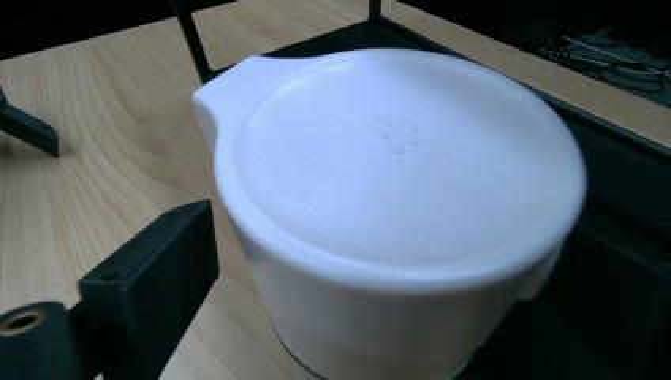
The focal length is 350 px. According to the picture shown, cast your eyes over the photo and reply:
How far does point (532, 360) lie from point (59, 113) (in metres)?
0.39

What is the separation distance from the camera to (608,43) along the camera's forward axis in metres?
1.76

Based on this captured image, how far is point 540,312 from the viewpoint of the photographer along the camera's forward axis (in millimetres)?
172

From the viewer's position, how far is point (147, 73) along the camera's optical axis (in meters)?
0.34

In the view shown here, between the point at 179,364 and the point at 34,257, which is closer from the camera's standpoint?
the point at 179,364

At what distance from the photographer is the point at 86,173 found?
24.3cm

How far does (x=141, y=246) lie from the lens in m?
0.07

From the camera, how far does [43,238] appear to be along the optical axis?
207 mm

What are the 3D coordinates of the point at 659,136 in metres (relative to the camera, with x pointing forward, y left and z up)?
(0.259, -0.245, 0.040)

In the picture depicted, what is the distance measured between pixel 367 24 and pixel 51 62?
0.34 meters

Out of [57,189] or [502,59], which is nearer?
[57,189]

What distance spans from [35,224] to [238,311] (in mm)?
150

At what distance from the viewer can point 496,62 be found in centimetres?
34.2

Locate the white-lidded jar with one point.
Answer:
(396, 197)

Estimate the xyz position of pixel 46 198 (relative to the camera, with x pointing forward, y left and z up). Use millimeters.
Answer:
(228, 193, -6)

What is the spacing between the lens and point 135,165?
0.25 metres

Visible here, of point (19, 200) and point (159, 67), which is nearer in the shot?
point (19, 200)

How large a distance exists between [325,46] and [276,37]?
6.5 centimetres
